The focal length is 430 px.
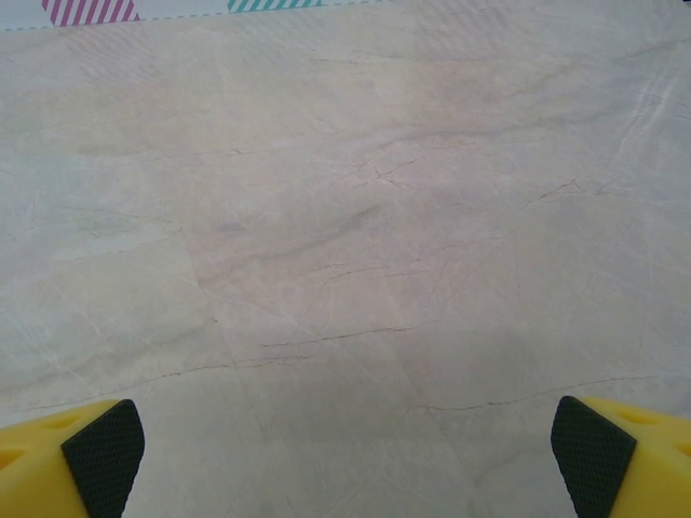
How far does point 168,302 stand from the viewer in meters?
0.19

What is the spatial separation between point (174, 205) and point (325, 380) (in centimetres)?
12.8

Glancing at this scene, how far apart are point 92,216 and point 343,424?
0.566 ft

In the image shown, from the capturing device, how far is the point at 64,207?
0.23 metres

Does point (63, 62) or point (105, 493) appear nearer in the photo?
point (105, 493)

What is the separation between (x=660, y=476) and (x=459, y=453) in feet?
0.29

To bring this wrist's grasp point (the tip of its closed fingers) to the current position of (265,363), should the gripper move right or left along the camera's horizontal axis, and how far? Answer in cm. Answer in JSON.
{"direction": "left", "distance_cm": 3.1}

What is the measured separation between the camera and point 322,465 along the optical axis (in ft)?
0.47

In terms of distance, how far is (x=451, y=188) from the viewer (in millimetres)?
217

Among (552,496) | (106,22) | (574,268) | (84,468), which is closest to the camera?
(84,468)

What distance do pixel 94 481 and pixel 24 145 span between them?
0.27 meters

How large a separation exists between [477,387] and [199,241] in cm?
14.4

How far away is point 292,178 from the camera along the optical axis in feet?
0.76

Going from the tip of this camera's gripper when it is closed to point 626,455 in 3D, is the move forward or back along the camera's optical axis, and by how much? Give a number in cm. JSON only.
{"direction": "back", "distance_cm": 2.3}

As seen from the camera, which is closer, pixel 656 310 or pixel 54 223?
pixel 656 310

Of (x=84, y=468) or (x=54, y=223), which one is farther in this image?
(x=54, y=223)

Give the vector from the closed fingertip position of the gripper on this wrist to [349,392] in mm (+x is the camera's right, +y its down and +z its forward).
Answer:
(2, 14, 67)

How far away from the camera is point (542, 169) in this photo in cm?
22.0

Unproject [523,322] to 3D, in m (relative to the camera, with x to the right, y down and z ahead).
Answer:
(0.074, 0.025, 0.171)

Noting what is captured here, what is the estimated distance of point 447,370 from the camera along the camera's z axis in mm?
161

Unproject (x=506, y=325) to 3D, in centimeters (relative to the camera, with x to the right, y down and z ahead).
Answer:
(6.7, 2.6, 17.1)

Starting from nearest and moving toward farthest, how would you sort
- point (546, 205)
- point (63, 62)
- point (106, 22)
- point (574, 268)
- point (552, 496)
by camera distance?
point (552, 496), point (574, 268), point (546, 205), point (63, 62), point (106, 22)

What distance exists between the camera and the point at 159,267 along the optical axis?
0.20 meters

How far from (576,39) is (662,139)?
0.11 metres

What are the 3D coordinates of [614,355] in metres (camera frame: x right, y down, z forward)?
(0.104, 0.036, 0.160)

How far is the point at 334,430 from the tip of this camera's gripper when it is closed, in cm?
6.4

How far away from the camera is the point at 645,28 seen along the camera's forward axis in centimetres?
29.3
